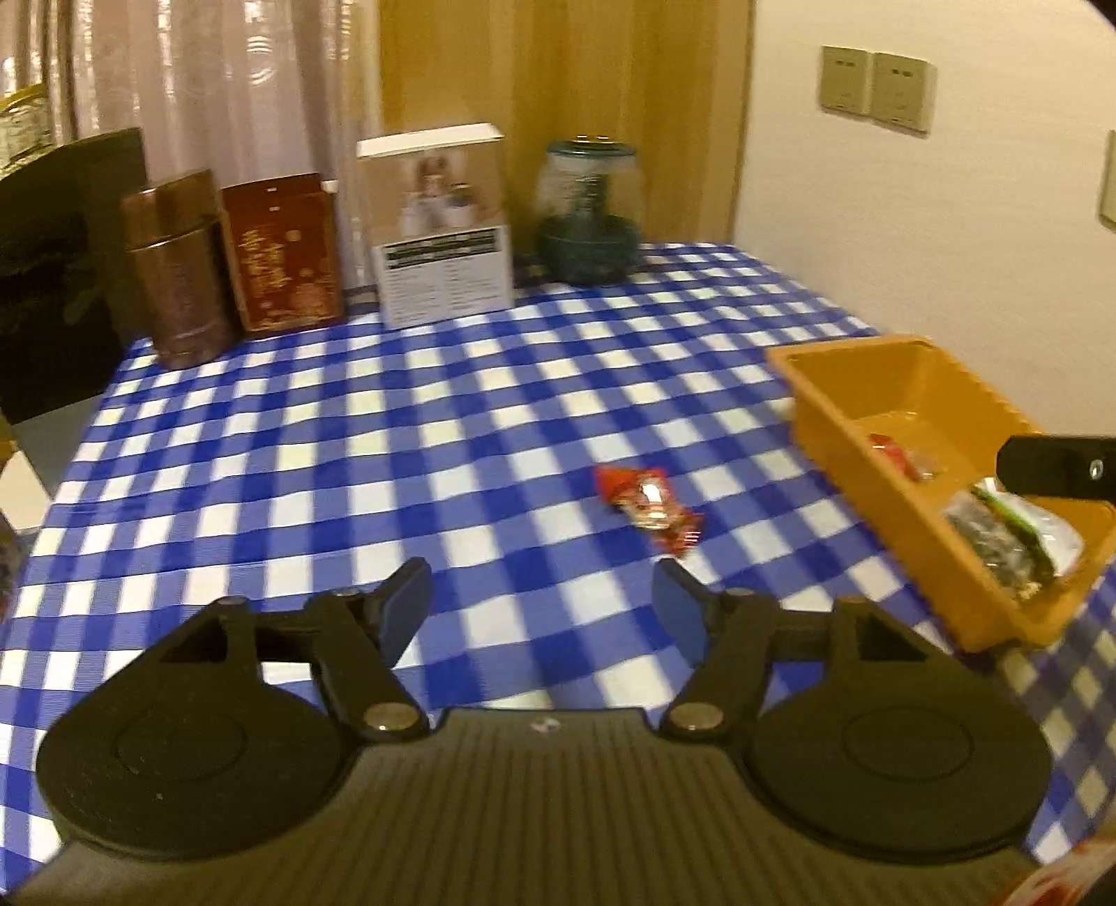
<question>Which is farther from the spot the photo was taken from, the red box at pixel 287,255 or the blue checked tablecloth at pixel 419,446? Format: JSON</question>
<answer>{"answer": "red box"}</answer>
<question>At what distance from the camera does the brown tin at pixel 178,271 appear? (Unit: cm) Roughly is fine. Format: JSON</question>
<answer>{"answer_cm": 40}</answer>
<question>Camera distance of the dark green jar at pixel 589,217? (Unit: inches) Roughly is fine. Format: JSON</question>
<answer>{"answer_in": 21}</answer>
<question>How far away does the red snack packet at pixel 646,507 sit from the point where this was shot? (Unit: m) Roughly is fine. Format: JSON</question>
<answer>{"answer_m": 0.29}</answer>
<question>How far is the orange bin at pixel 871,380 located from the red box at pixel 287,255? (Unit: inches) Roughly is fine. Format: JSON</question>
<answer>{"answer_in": 22}</answer>
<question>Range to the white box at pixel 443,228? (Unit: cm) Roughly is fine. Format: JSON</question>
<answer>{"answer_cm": 46}</answer>
